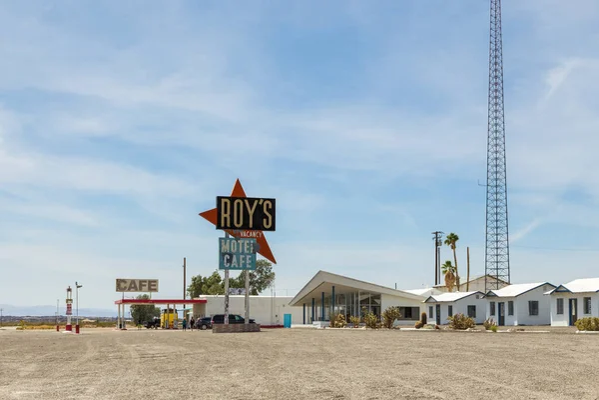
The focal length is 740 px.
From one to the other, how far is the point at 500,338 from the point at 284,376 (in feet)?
66.7

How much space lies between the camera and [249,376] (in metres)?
18.9

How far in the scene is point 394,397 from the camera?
1476 cm

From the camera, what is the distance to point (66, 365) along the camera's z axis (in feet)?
77.2

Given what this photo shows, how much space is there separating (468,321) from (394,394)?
39.1 m

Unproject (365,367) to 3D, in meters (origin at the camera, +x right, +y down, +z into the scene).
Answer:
(1.87, 4.72, 20.84)

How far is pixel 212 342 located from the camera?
3728 cm

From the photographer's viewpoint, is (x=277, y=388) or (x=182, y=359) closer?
(x=277, y=388)

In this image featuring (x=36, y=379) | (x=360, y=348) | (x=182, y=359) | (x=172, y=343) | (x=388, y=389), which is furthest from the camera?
(x=172, y=343)

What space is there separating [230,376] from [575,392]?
27.5 feet

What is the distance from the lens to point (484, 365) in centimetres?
2095

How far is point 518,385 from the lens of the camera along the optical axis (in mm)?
16406

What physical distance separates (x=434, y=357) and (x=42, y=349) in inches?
734

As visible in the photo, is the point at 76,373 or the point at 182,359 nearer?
the point at 76,373

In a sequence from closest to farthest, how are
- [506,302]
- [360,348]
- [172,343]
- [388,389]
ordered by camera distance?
1. [388,389]
2. [360,348]
3. [172,343]
4. [506,302]

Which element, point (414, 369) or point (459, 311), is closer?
point (414, 369)

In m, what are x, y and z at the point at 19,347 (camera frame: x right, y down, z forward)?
(-13.50, 7.10, 35.62)

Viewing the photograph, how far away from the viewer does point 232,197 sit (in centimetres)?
5822

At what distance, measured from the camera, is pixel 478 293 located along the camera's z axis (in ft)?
231

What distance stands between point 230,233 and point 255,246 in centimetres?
226

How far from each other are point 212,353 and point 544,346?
42.7 feet

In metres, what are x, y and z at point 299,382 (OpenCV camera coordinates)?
(-0.01, 4.28, 17.38)

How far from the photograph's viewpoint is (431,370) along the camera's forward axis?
19.8 m
